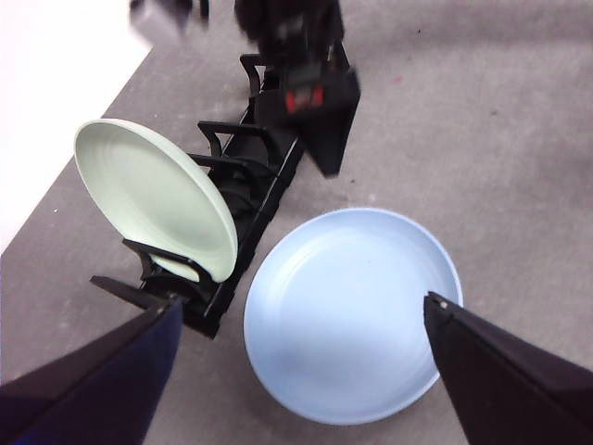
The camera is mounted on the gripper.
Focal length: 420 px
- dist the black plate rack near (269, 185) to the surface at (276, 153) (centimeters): 4
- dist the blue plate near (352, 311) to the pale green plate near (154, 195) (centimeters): 23
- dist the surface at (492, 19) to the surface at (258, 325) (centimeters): 46
